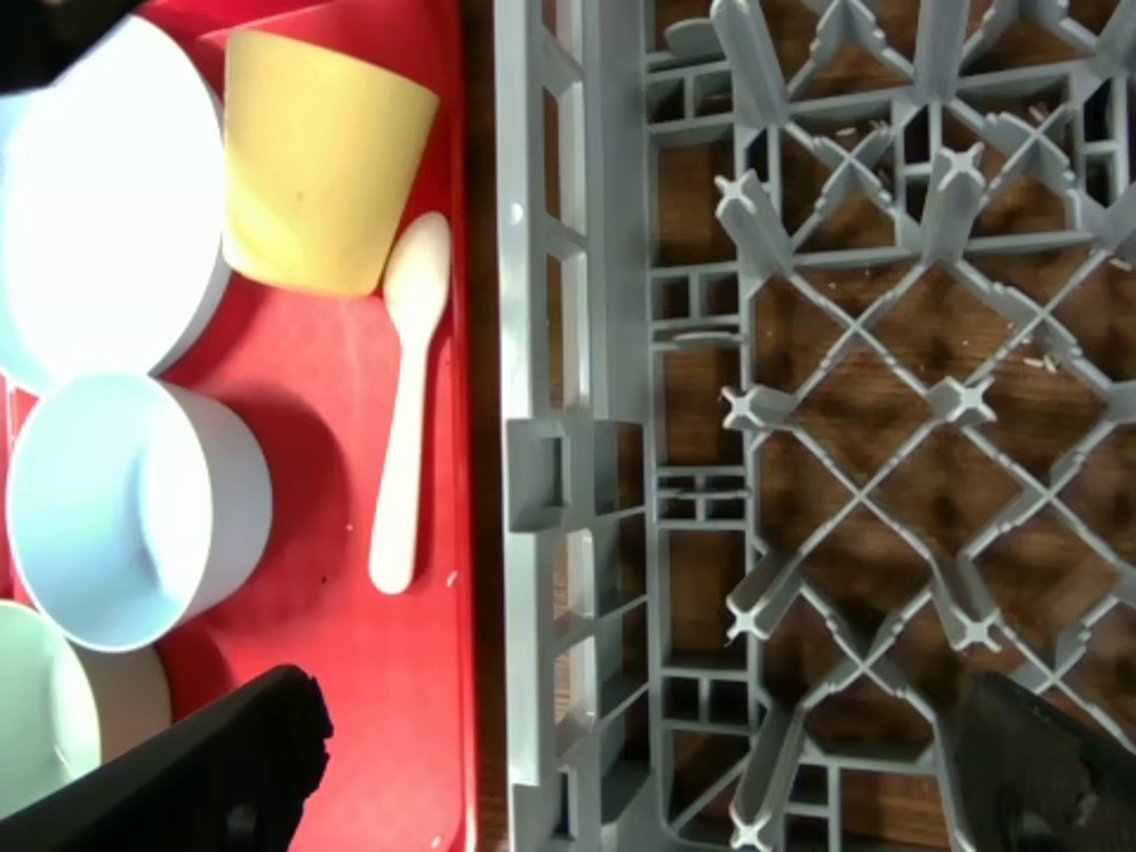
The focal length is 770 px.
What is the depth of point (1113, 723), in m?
0.231
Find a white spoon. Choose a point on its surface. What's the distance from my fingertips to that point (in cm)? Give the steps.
Where the fingertips would meet: at (632, 706), depth ~ 9.5 cm
White spoon: at (417, 275), depth ~ 31.6 cm
Forward = object depth - fingertip depth = 31.6 - 9.5 = 22.1 cm
Right of the fingertips ~ -8.9 cm
Down from the fingertips ~ -9.6 cm
Straight-line distance = sqrt(forward**2 + right**2 + down**2) = sqrt(22.1**2 + (-8.9)**2 + (-9.6)**2) = 25.7 cm
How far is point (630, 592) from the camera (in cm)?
27.6
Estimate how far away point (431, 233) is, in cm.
31.4
